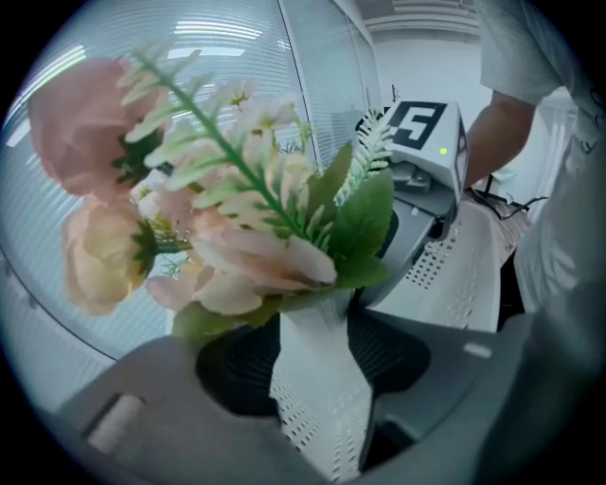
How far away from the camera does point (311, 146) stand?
0.60 metres

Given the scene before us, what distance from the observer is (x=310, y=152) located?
611 millimetres

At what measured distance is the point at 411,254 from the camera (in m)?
0.10

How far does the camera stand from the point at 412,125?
89 mm

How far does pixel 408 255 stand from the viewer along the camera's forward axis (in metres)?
0.10

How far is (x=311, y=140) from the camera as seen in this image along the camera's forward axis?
0.60m

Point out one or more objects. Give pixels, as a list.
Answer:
- vase (317, 379)

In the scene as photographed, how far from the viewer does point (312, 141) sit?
603 mm
